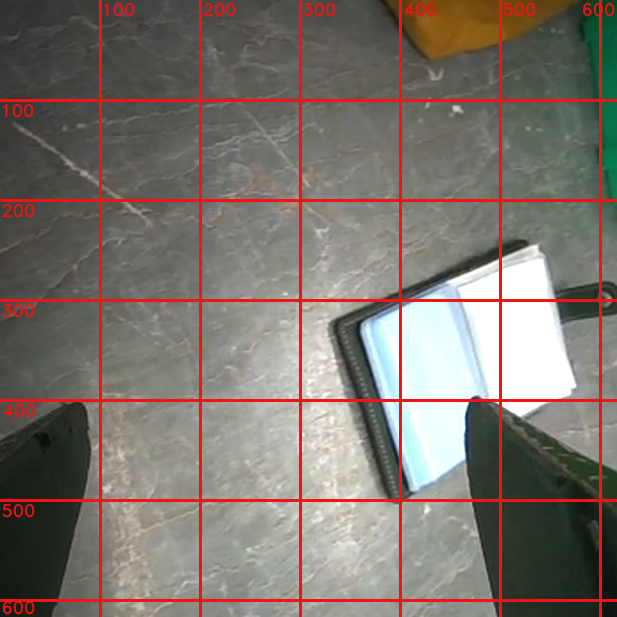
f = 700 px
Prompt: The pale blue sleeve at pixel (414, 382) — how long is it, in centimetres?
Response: 9.8cm, roughly.

